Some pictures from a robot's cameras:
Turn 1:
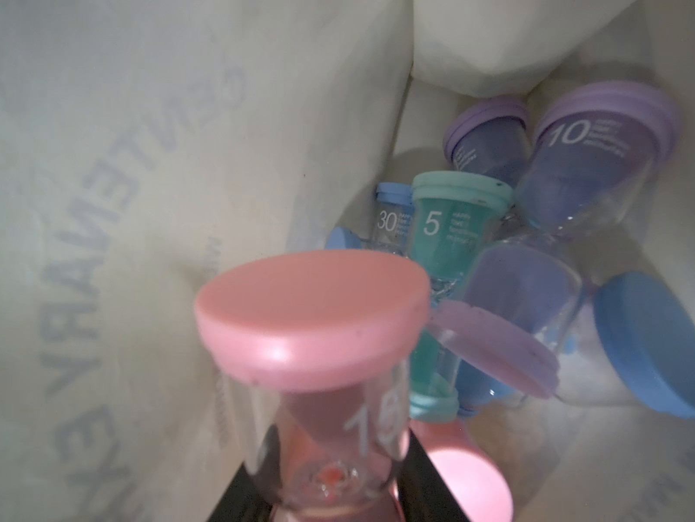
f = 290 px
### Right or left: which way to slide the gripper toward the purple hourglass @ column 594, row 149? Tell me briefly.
Confirmed: right.

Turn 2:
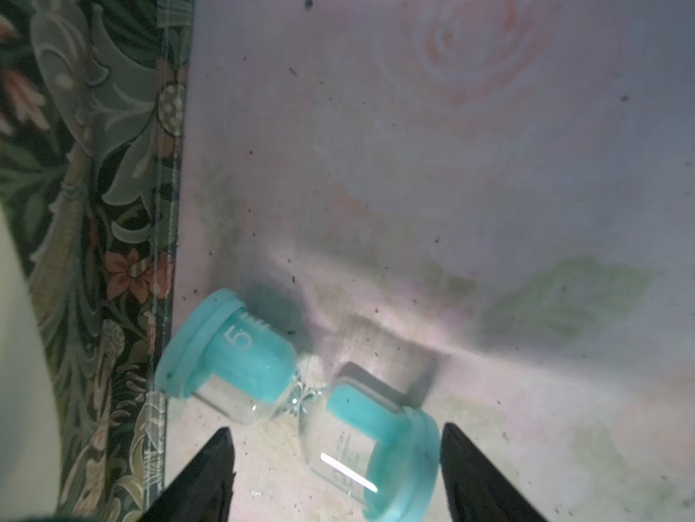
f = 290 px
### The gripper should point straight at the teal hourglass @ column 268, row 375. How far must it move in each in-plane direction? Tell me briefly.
2.3 cm left and 0.2 cm up in the gripper's frame.

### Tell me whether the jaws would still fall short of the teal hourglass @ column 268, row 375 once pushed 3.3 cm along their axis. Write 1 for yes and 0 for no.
0

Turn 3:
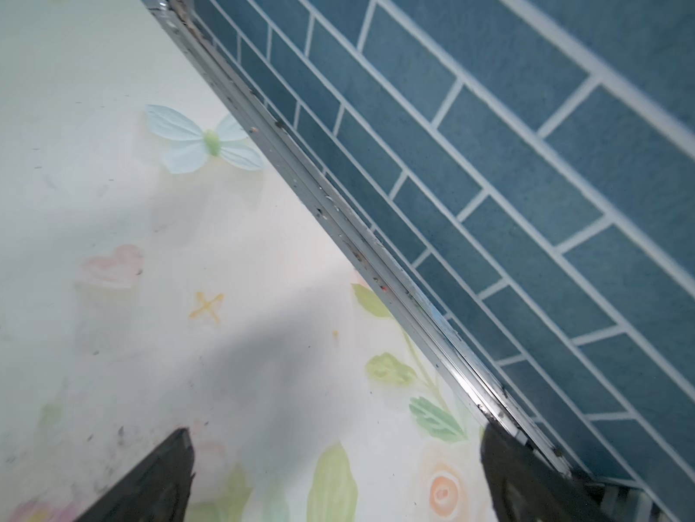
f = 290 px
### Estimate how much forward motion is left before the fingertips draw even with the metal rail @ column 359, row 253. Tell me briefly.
Estimated 20.2 cm.

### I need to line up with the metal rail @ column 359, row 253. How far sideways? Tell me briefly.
Just about 3.0 cm right.

